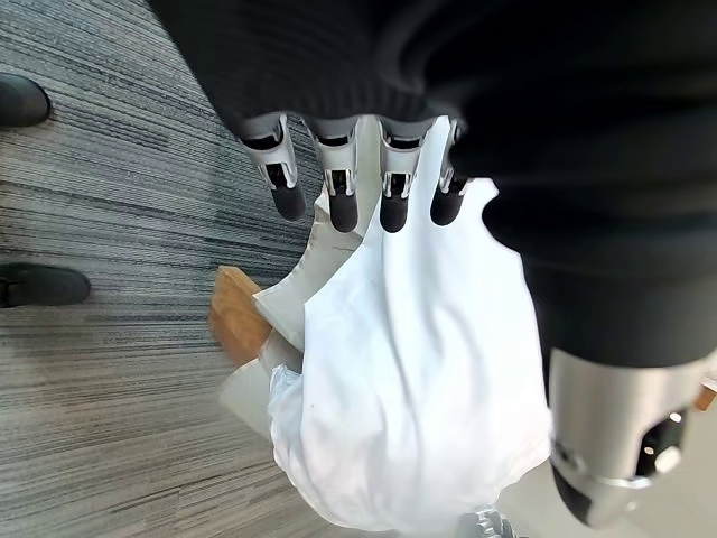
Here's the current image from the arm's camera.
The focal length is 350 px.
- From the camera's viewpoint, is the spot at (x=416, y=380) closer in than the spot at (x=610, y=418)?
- no
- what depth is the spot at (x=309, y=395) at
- Approximately 29.2 cm.
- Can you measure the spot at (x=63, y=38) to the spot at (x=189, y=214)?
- 26.9 cm
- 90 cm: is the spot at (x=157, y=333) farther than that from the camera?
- no
